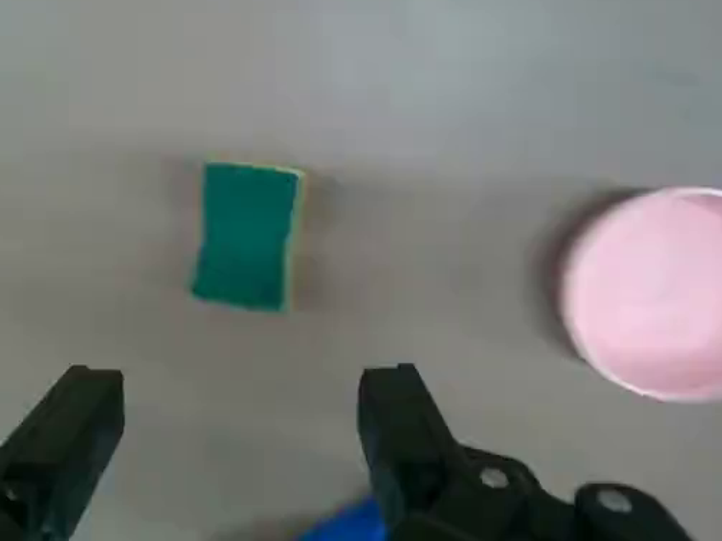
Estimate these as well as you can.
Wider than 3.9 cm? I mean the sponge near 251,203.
Yes.
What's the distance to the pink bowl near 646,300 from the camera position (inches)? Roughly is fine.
The pink bowl near 646,300 lies at roughly 15 in from the camera.
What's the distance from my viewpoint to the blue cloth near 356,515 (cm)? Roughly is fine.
In camera coordinates, the blue cloth near 356,515 has a depth of 44 cm.
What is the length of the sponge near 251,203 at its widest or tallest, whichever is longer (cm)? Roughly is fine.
At full length, the sponge near 251,203 measures close to 10 cm.
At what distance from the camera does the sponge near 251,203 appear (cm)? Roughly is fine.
The camera is separated from the sponge near 251,203 by 38 cm.
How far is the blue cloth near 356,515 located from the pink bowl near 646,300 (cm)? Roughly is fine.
Between the blue cloth near 356,515 and the pink bowl near 646,300, the distance is 27 cm.
